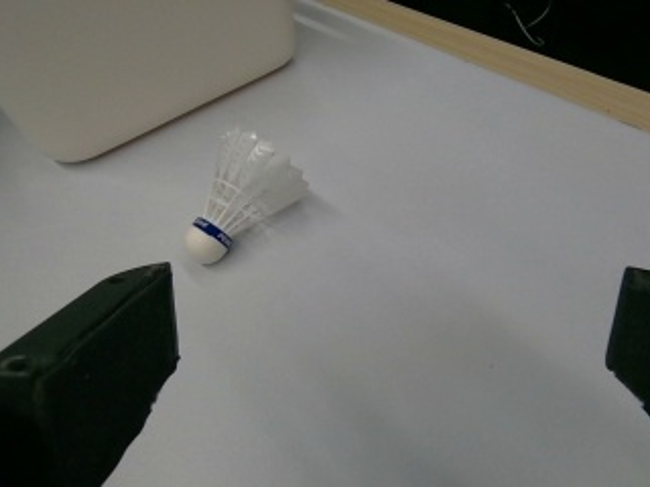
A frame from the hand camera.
The surface at column 356, row 260 appears at a camera distance of 267 mm.
A string stretched from the surface at column 476, row 341 to the surface at column 356, row 260 would measure 83 mm.
Weighing the surface at column 41, row 27 against the surface at column 464, row 61 for camera distance, the nearer is the surface at column 41, row 27.
Between the surface at column 476, row 341 and the surface at column 214, row 297, the one lying at greater depth is the surface at column 214, row 297.
The camera sees the surface at column 510, row 92 at a depth of 368 mm.
In camera coordinates, the surface at column 488, row 258 has a depth of 257 mm.
